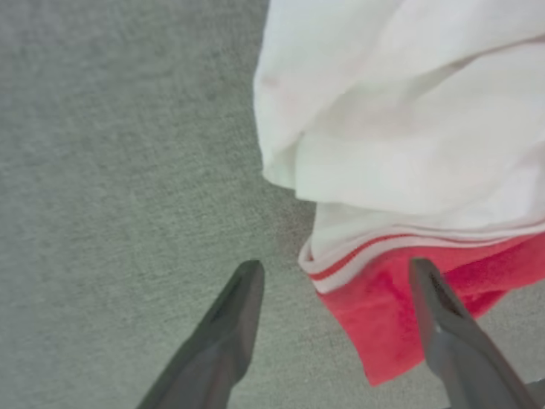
Camera-to-pixel (x=18, y=84) range, in millimetres? 128 millimeters
Camera-to-pixel (x=6, y=133) range, in millimetres? 135 millimeters
Camera-to-pixel (x=159, y=327) range, in millimetres? 158 millimeters
Camera-to-pixel (x=120, y=195) range, in millimetres? 137 millimeters
